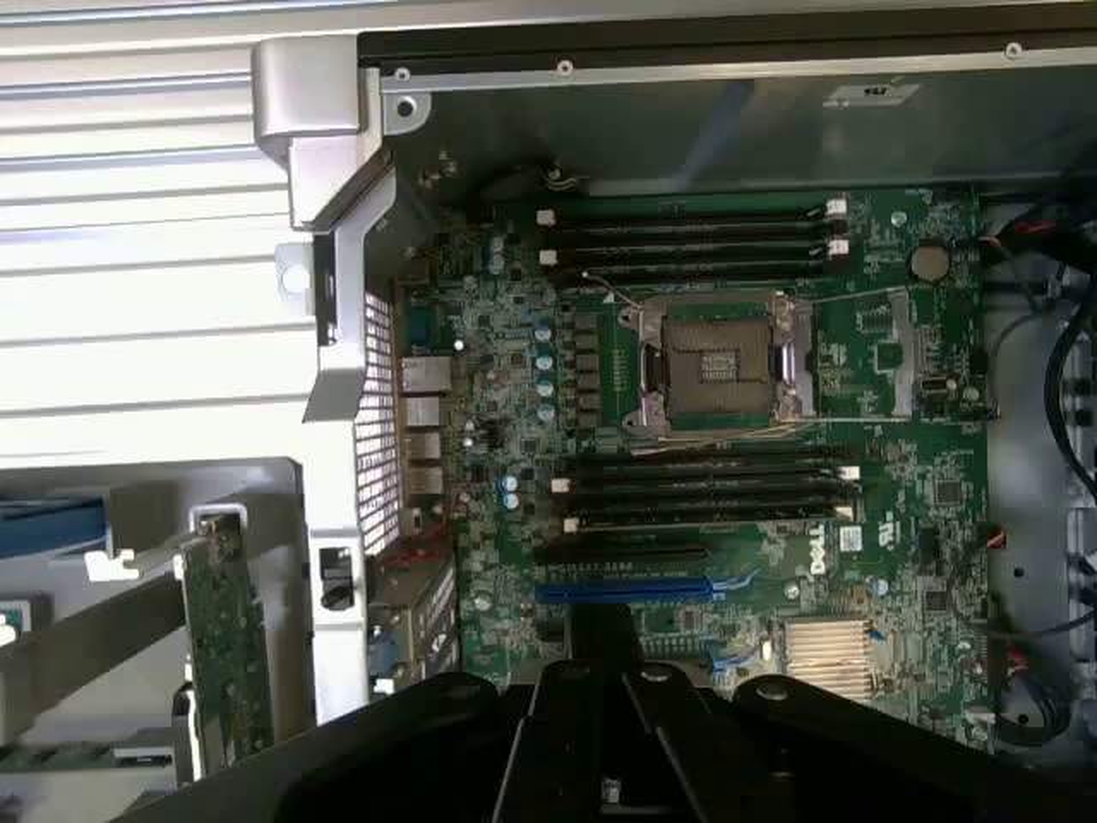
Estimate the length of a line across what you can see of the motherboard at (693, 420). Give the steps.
Actual size: about 24.9 cm
Opposite edges: (688, 196), (700, 671)
Apparent size = sqrt((700 - 688)^2 + (671 - 196)^2) = 475 px
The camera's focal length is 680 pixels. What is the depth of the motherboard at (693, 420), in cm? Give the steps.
Distance = focal length * actual size / apparent size = 680 * 24.9 / 475 = 35.6 cm
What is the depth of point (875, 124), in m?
0.272
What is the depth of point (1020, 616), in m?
0.366
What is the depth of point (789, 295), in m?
0.349
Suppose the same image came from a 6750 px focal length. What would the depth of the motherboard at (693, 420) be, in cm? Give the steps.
Distance = focal length * actual size / apparent size = 6750 * 24.9 / 475 = 353.8 cm
